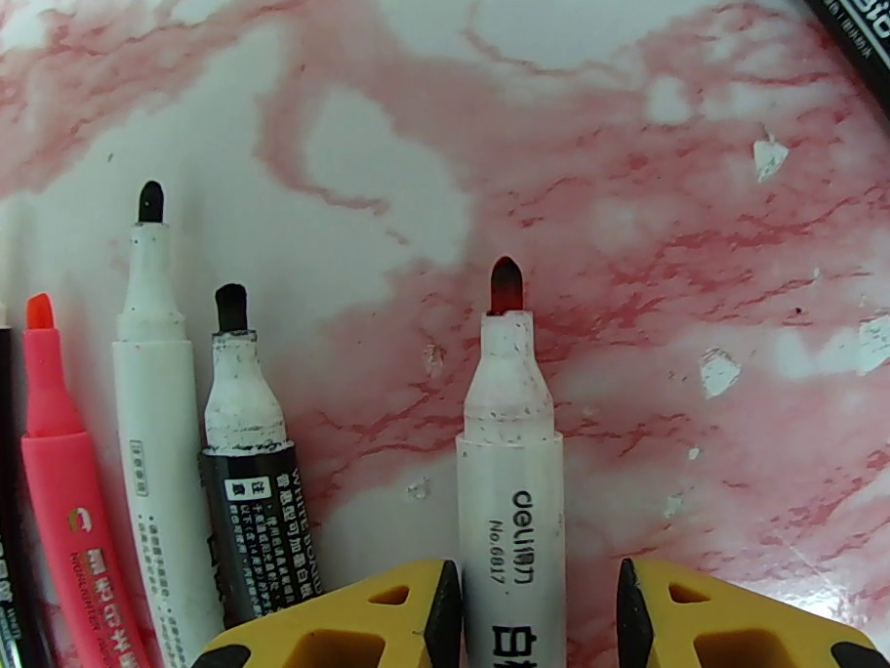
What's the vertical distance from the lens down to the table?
~10.3 cm
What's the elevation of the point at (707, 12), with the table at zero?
~0.0 cm
